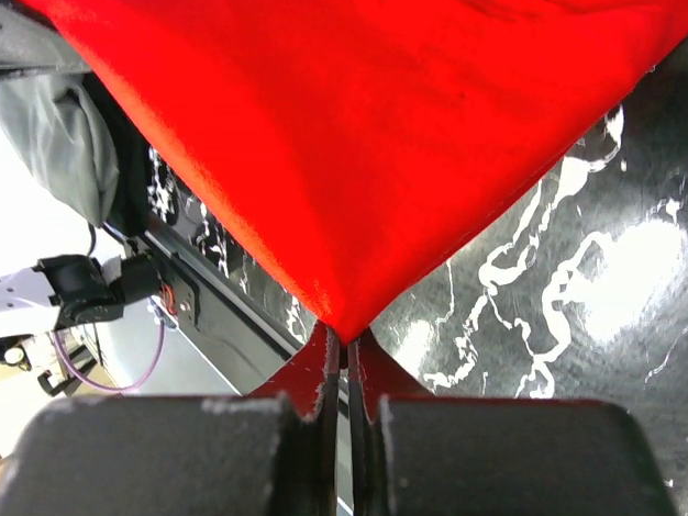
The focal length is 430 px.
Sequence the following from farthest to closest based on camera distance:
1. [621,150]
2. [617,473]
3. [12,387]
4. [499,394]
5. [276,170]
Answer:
[12,387], [499,394], [621,150], [276,170], [617,473]

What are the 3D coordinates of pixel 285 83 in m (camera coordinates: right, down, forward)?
(-0.022, -0.067, 0.165)

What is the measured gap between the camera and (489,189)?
0.472 ft

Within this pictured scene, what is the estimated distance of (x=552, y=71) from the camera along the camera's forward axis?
0.163 meters

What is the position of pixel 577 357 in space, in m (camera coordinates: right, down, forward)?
(0.136, 0.058, 0.246)

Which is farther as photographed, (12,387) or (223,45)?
(12,387)

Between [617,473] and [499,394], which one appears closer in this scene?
[617,473]

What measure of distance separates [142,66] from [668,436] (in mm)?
308

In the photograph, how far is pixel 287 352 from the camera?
46.2 cm

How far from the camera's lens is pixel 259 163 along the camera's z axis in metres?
0.149

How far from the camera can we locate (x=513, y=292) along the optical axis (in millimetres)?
261

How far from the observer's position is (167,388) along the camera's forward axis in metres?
0.764

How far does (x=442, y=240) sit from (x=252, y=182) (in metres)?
0.066

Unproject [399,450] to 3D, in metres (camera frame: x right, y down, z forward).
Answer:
(0.004, 0.014, 0.032)

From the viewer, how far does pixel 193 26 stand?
0.172 meters

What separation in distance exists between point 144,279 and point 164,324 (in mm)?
118

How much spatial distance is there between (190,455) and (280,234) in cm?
10.6

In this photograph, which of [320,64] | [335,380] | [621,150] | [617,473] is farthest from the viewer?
[621,150]

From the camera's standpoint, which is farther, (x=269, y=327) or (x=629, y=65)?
(x=269, y=327)

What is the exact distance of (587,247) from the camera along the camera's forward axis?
22.4cm

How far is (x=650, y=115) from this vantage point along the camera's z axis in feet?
0.622

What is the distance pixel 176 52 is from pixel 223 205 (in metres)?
0.073

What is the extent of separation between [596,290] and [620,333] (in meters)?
0.026
